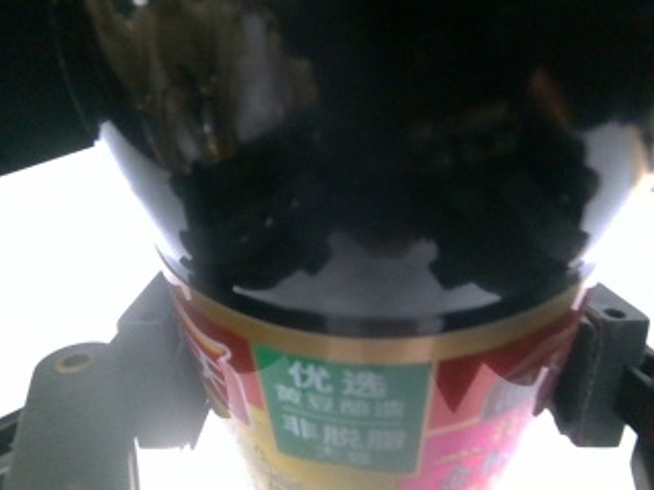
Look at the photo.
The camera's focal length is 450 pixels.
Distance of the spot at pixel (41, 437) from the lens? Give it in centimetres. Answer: It's roughly 5.3cm from the lens.
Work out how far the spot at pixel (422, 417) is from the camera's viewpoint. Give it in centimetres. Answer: 6.1cm from the camera.
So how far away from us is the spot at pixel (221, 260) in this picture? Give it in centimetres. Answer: It's about 5.3cm away.
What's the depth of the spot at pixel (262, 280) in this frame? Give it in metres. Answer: 0.052m or so.
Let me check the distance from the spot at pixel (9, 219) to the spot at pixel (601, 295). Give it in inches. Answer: Best guess: 14.6in.
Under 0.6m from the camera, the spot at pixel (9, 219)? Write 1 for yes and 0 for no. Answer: 1
